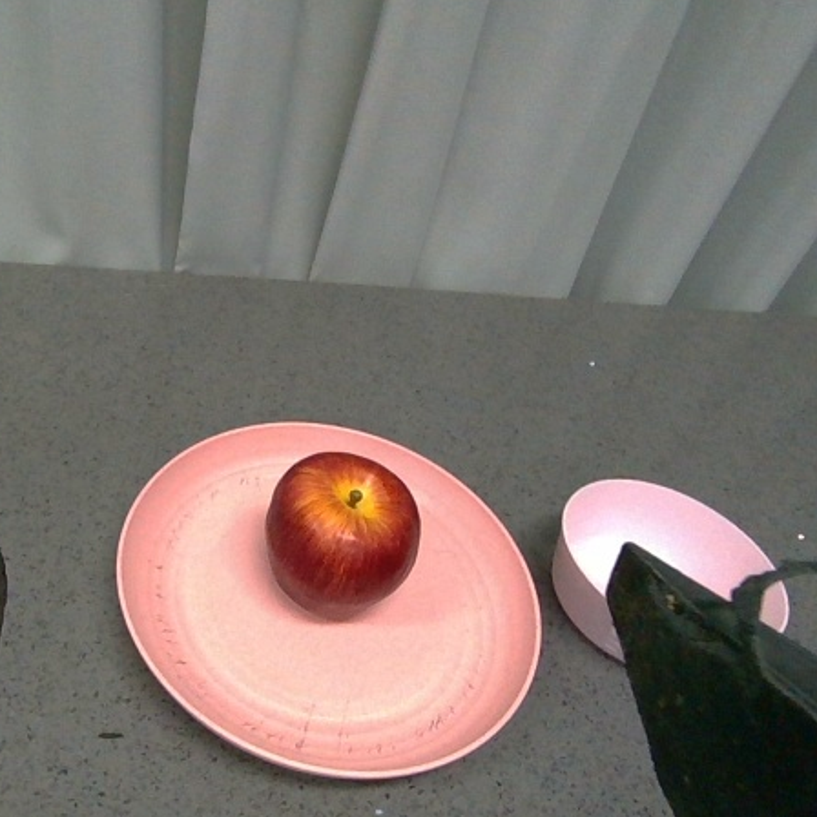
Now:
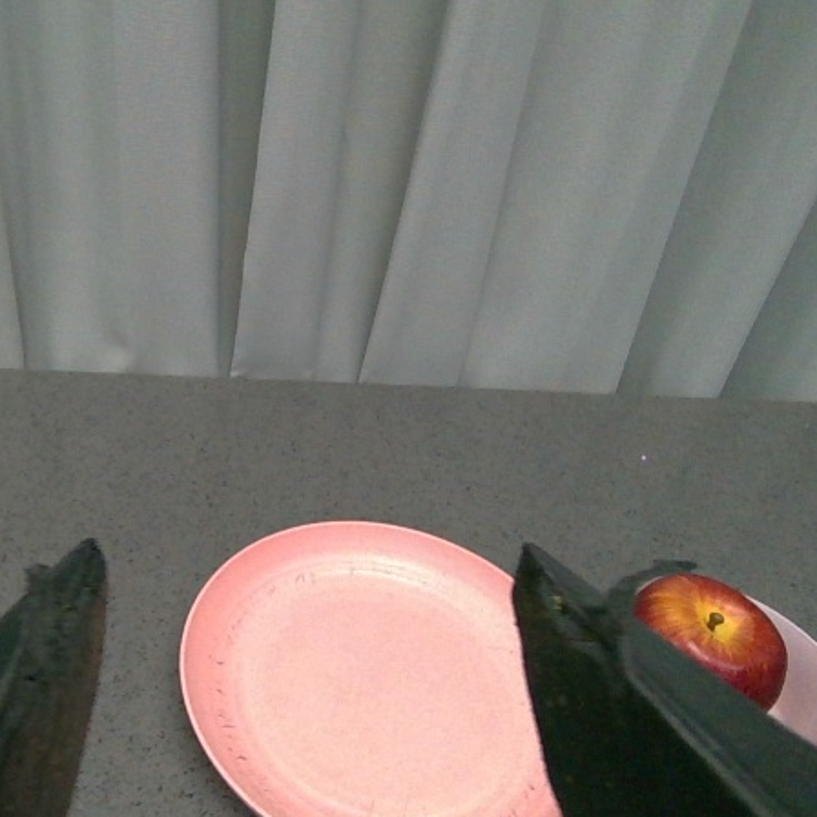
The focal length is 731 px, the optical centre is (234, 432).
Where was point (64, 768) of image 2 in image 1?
on the gripper
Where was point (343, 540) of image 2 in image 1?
[289, 442]
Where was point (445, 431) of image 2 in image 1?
[396, 332]
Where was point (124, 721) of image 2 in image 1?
[58, 627]
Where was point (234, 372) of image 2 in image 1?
[178, 267]
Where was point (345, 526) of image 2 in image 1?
[292, 427]
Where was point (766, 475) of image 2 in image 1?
[708, 382]
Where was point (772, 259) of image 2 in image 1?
[734, 161]
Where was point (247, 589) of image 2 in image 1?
[188, 492]
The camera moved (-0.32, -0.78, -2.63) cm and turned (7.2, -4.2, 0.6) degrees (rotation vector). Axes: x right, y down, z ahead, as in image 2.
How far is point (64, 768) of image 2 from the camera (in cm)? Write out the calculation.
In image 1: it moves with the camera, so can't triangulate
Depth by eye ≈ 8.6 cm
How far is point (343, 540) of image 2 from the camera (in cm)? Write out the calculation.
In image 1: (289, 442)
Lens distortion: small
With the camera's turn undone = (289, 442) rotated by (-7.2, 4.2, -0.6) degrees = (345, 534)
Parallax in y = 534 - 540 = -6 px, too small to triangulate
Depth by eye ≈ 48.3 cm
